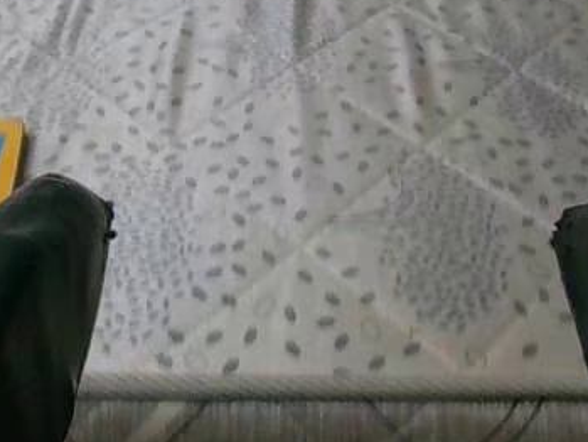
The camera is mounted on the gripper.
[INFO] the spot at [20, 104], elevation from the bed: 0.000 meters
